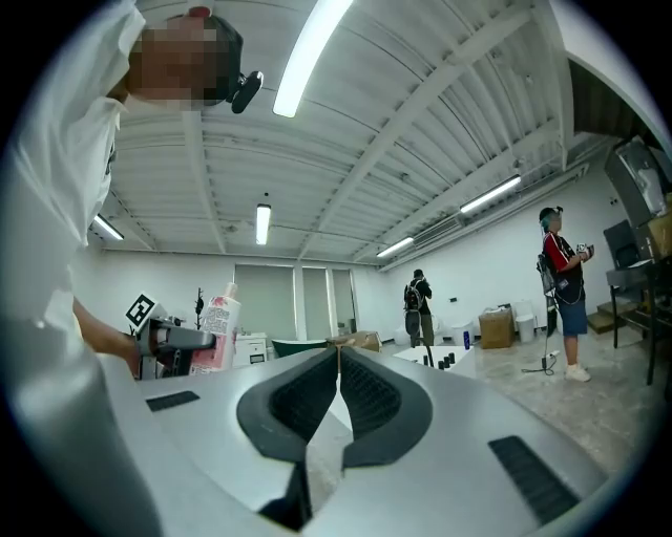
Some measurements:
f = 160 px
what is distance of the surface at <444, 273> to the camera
12.7 ft
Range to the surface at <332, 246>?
14.3 ft
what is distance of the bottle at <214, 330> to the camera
0.7 ft
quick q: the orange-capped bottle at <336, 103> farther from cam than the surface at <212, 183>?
I can't answer that: there isn't an orange-capped bottle in the photo.
